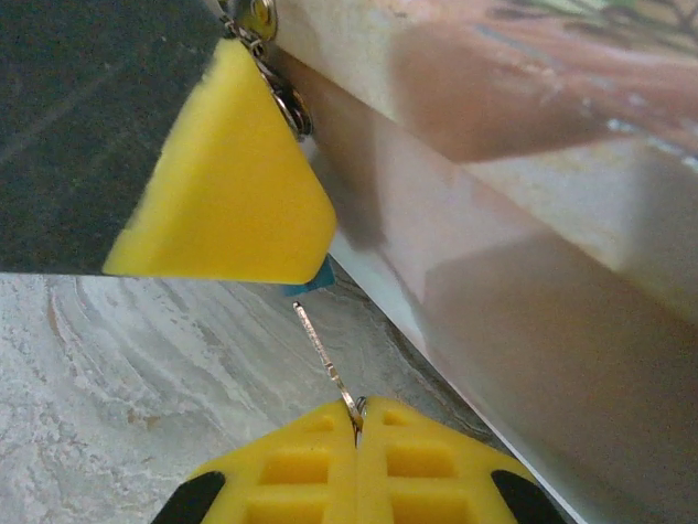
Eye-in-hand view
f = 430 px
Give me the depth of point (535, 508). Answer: 2.2 in
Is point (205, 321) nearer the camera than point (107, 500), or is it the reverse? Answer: point (107, 500)
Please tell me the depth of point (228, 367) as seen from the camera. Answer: 5.8 in
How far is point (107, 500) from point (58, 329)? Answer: 2.7 in
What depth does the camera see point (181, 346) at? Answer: 6.0 in
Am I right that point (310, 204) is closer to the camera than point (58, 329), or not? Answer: yes
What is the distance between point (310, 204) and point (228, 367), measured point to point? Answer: 3.5 in
